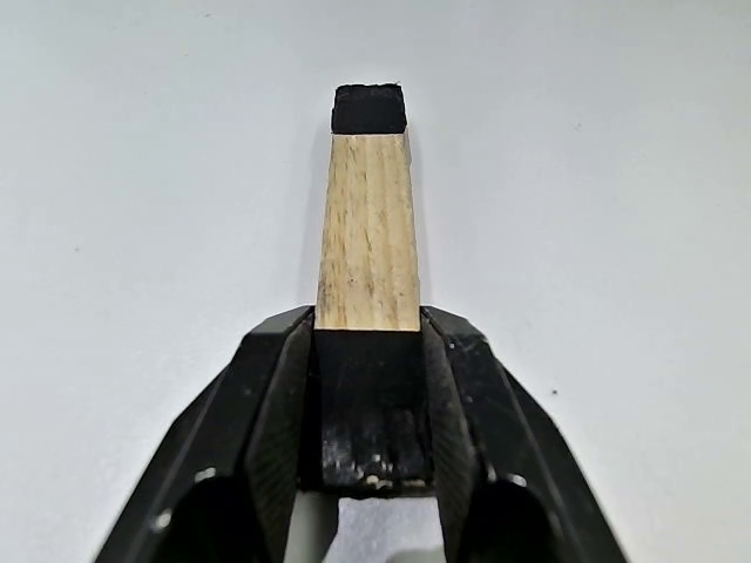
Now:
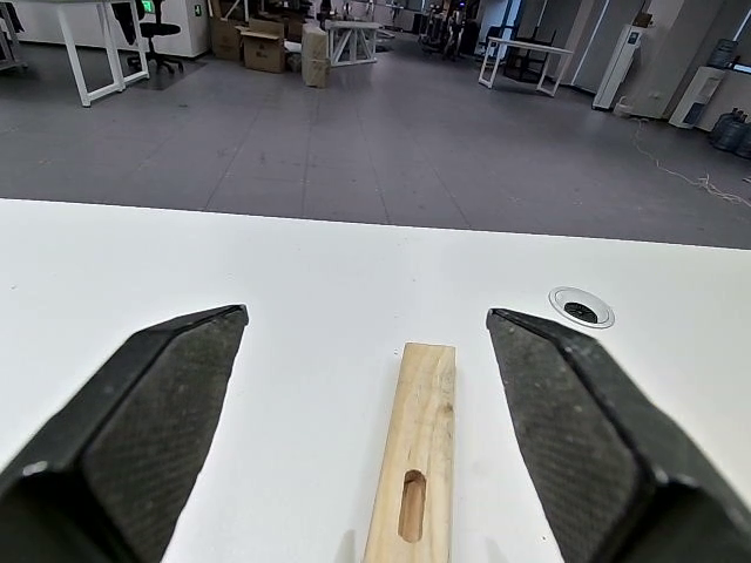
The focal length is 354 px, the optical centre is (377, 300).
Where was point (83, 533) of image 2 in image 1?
on the gripper
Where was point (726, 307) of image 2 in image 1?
out of view
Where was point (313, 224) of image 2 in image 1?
out of view
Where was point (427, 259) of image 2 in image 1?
out of view
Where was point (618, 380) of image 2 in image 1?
on the gripper
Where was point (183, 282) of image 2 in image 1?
out of view
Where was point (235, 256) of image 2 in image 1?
out of view
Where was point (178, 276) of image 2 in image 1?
out of view
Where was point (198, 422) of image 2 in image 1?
on the gripper
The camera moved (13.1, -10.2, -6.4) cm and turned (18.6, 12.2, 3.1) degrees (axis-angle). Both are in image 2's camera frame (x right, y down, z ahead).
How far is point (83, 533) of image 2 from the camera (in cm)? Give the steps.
In image 1: it moves with the camera, so can't triangulate
Depth ≈ 4.8 cm
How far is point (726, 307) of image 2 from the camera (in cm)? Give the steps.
In image 1: out of view, so can't triangulate
Depth ≈ 38.0 cm
